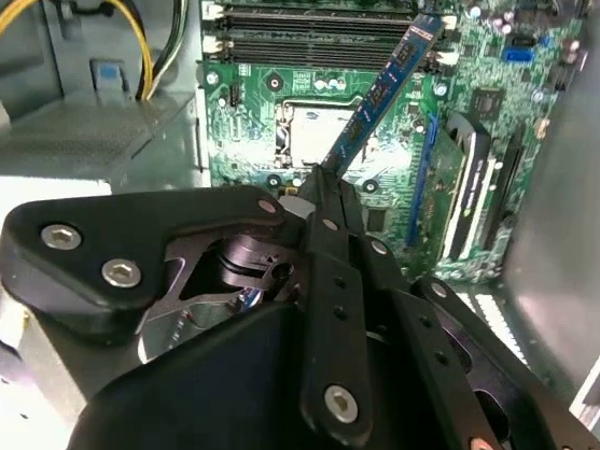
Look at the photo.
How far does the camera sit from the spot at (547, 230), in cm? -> around 30.3cm
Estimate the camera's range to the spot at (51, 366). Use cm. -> around 7.0cm
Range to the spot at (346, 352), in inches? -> around 3.0in
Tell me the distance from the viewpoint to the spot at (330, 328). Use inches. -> around 3.1in
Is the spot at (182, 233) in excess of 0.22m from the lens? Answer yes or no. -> no
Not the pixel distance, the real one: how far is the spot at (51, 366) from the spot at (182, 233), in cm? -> around 3.5cm
